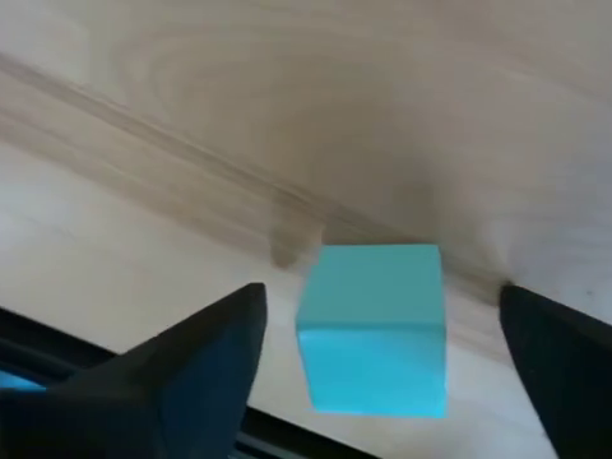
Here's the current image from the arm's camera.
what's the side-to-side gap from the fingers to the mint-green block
left by 0.006 meters

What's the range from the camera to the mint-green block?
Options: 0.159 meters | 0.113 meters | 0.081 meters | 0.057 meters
0.081 meters

